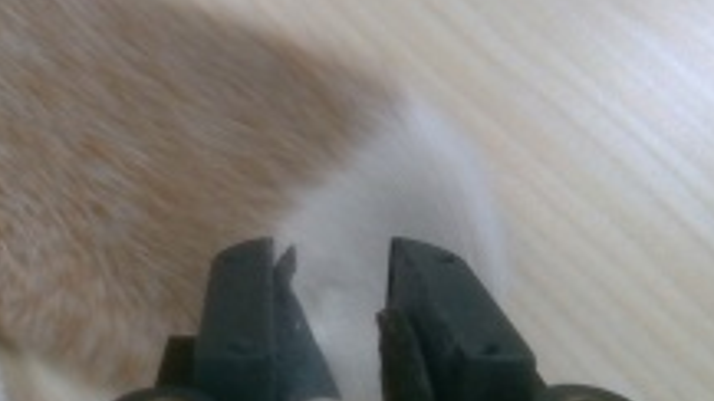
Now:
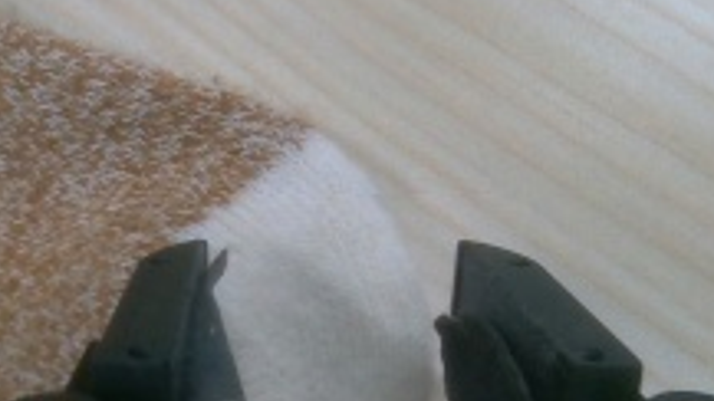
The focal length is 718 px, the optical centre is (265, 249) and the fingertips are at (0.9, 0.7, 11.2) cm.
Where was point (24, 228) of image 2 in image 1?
[170, 165]
